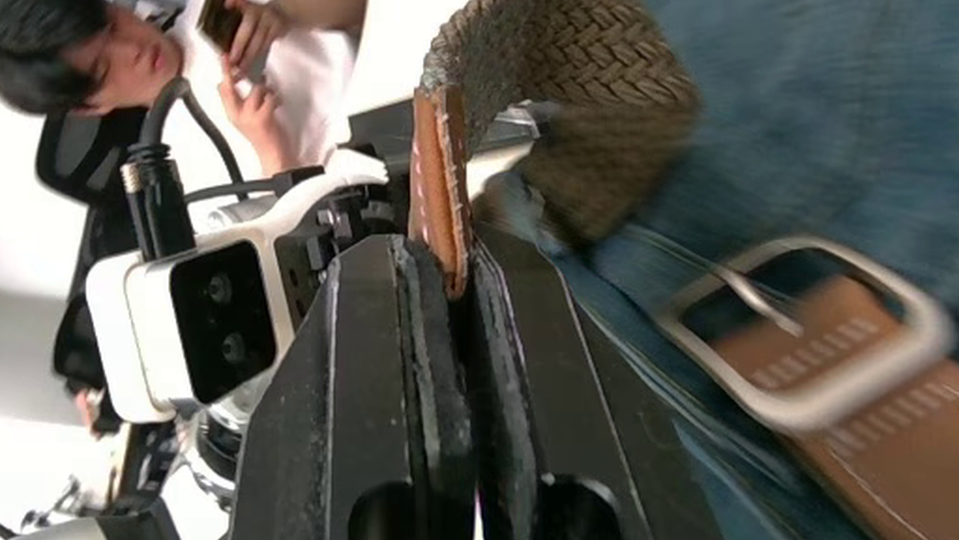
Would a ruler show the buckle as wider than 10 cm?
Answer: No
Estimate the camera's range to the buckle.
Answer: The distance from the camera to the buckle is 15.2 cm.
